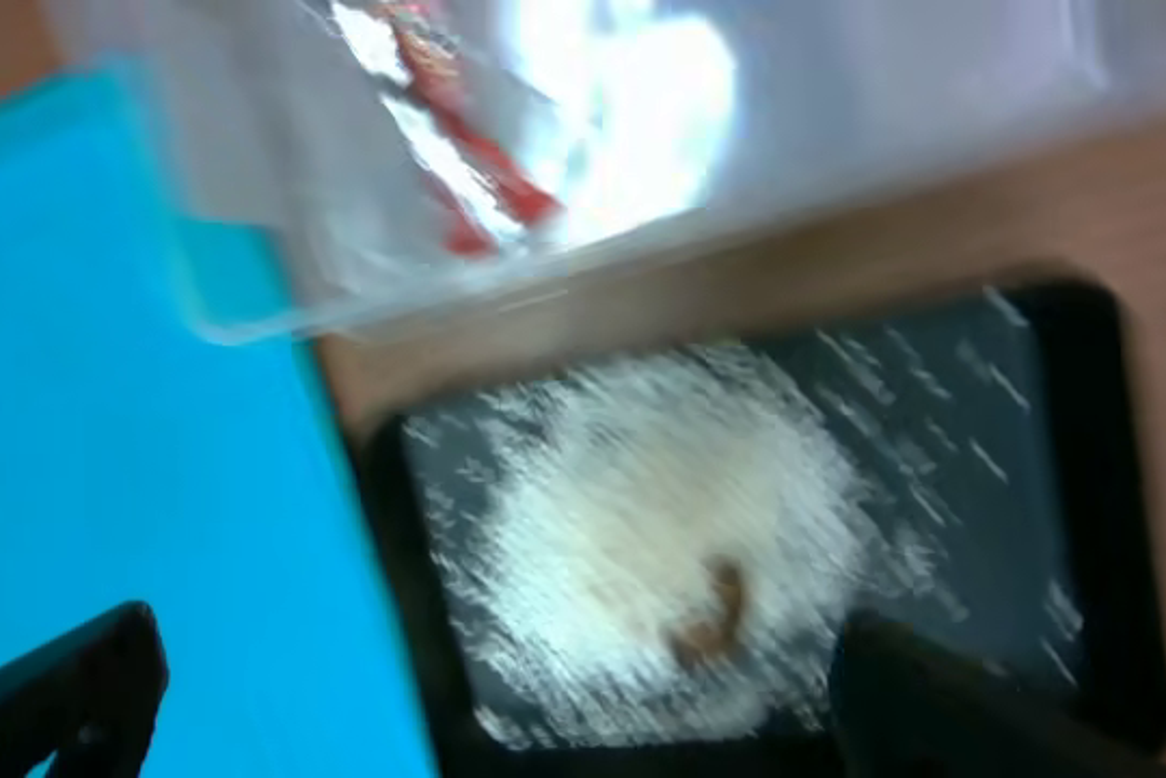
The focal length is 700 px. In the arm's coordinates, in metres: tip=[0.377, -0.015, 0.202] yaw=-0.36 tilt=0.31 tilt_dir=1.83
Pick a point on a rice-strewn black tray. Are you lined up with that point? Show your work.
Rice-strewn black tray: at (1048, 539)
Spot straight below the gripper: (586, 383)
Error right in the picture ≈ 0.180 m
Error up in the picture ≈ -0.054 m
Picture right, in the arm's axes = (cos(yaw), sin(yaw)) = (cos(-0.36), sin(-0.36)) = (0.936, -0.352)
Picture up, in the arm's axes = (-sin(yaw), cos(yaw)) = (0.352, 0.936)
Move = error right * picture right + error up * picture up = 0.180 * (0.936, -0.352) + (-0.054) * (0.352, 0.936) = (0.149, -0.114) m
Goal = tip + move = (0.377, -0.015) + (0.149, -0.114) = (0.526, -0.129) m
Distance to move = sqrt(0.149^2 + (-0.114)^2) = 0.188 m
Lined up (within 0.02 m)? 0.188 >= 0.02, so no
